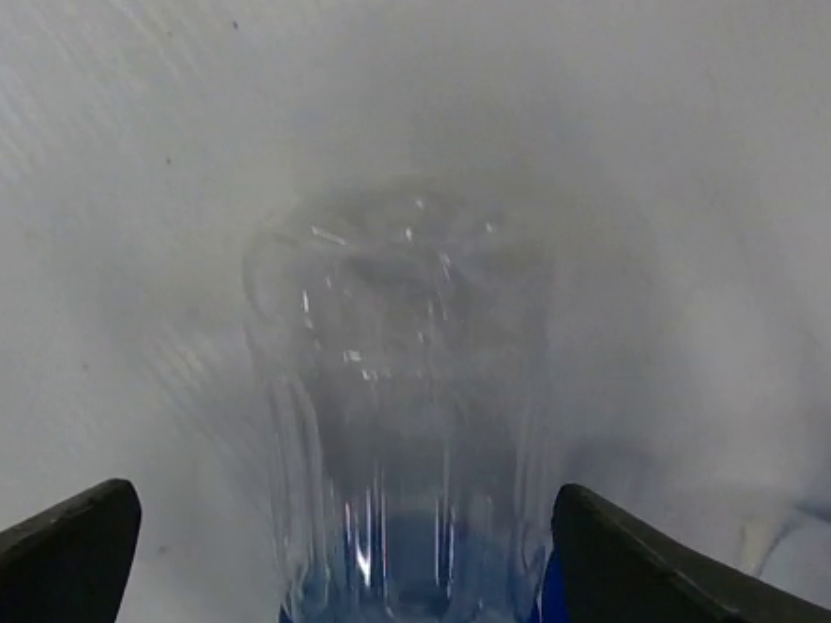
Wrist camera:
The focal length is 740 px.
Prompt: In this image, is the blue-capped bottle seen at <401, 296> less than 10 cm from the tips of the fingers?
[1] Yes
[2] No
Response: [1] Yes

